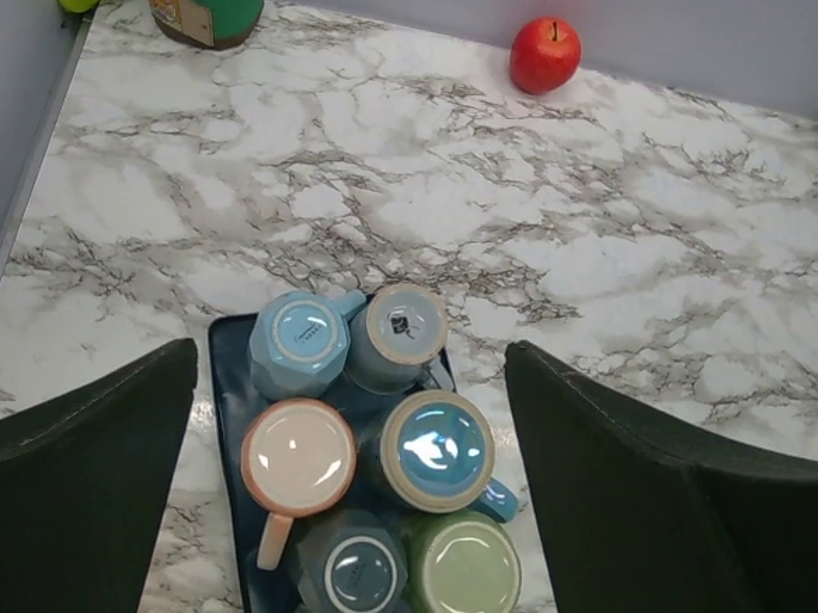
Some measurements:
If this image were spun half a turn, would the gripper appear right of the brown mug near (x=299, y=448)?
A. no
B. yes
A. no
Counting pixel columns from the left edge, does the green mug near (x=460, y=556) sit in a lower-numbered column than the brown mug near (x=299, y=448)?
A. no
B. yes
A. no
Taking the top-left corner as the origin, which would have the minimum y pixel coordinate, the brown mug near (x=299, y=448) or the green mug near (x=460, y=556)?
A. the brown mug
B. the green mug
A. the brown mug
Nudging the blue tray near (x=267, y=591) so it sits further from the image's vertical centre line means moving it which way, left or right?
A. left
B. right
A. left
Which half of the picture (right or left) would you mask so that the part of the blue tray near (x=267, y=591) disappears?
A. right
B. left
B. left
